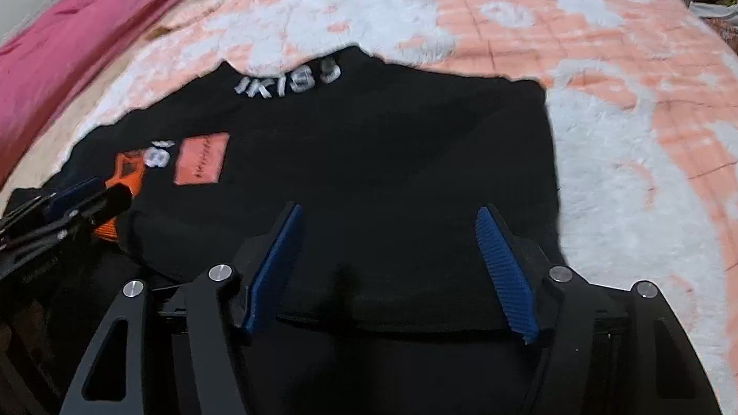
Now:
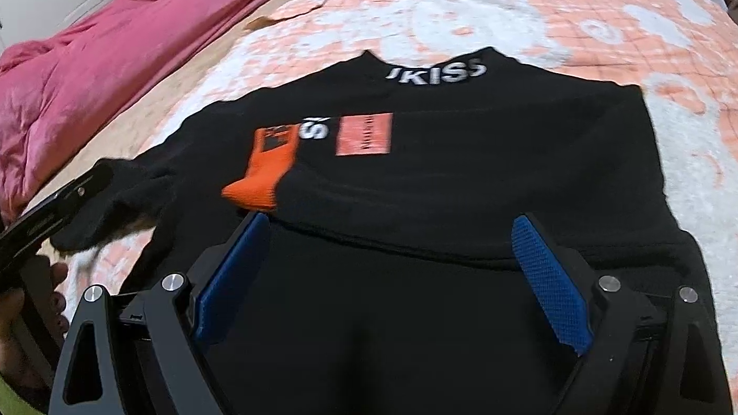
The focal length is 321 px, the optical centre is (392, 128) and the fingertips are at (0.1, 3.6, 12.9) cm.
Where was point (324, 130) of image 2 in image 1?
[166, 157]
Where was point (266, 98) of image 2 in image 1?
[136, 120]
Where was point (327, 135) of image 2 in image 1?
[168, 162]
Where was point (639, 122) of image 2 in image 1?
[532, 129]
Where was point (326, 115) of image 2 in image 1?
[173, 138]
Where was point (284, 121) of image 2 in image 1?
[139, 146]
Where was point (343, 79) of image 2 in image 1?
[199, 95]
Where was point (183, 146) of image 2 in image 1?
[72, 174]
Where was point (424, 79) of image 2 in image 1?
[271, 91]
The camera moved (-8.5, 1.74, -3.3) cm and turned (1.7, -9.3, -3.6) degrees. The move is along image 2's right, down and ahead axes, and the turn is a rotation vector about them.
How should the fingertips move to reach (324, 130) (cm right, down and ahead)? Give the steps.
In image 1: (166, 157)
Lens distortion: too large to triangulate
Depth ~ 26.3 cm
Right of the camera = (x - centre x) * depth / focal length = (324 - 392) * 26.3 / 321 = -5.6 cm
Down from the camera = (y - centre y) * depth / focal length = (130 - 128) * 26.3 / 321 = 0.2 cm
Offset = (right, down, depth) - fingertips = (-5.6, 0.2, 26.3) - (0.1, 3.6, 12.9) = (-5.7, -3.4, 13.4) cm
Between the fingers? no
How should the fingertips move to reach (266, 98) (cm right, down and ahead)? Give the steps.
In image 1: (136, 120)
Lens distortion: too large to triangulate
Depth ~ 31.8 cm
Right of the camera ~ -13.2 cm
Down from the camera ~ -3.2 cm
Offset = (right, down, depth) - fingertips = (-13.2, -3.2, 31.8) - (0.1, 3.6, 12.9) = (-13.3, -6.8, 18.9) cm
Between the fingers? no
